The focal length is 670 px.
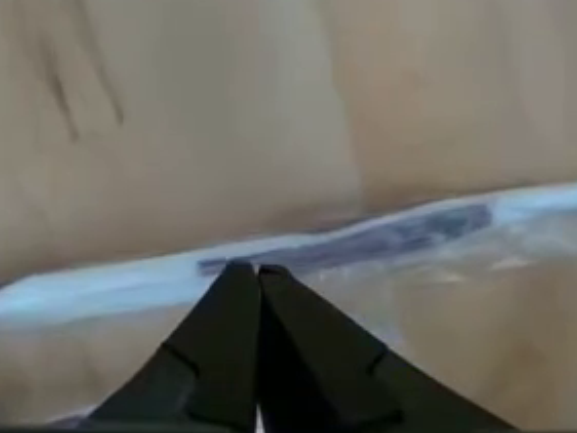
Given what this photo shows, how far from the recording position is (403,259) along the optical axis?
15.2cm

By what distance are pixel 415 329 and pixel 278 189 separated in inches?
1.82

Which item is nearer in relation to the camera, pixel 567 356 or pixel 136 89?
pixel 136 89

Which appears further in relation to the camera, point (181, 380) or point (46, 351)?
point (46, 351)

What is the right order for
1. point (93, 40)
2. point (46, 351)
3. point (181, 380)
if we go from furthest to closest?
point (46, 351)
point (93, 40)
point (181, 380)

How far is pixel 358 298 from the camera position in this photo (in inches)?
6.07

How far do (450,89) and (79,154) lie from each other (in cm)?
7.8

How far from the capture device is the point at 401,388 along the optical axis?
69 millimetres

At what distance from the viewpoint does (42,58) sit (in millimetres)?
127

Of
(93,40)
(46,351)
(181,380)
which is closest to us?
(181,380)

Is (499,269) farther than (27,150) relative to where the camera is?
Yes

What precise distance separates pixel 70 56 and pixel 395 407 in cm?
9.7

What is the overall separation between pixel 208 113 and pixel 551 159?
7.2cm

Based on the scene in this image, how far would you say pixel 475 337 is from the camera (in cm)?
16.1

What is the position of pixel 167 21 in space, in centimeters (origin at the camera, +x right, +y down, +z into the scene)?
(-2.4, -3.9, 12.8)

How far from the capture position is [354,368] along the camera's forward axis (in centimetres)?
7.2

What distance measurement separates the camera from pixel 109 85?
0.430 ft

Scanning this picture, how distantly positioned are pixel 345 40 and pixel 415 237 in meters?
0.046

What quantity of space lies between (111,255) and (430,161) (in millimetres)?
71

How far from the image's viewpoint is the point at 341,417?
0.064 meters

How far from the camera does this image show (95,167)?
136 mm

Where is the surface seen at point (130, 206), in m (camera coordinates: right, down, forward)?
(-0.034, -0.002, 0.140)

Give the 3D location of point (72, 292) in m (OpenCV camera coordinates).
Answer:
(-0.048, 0.017, 0.145)
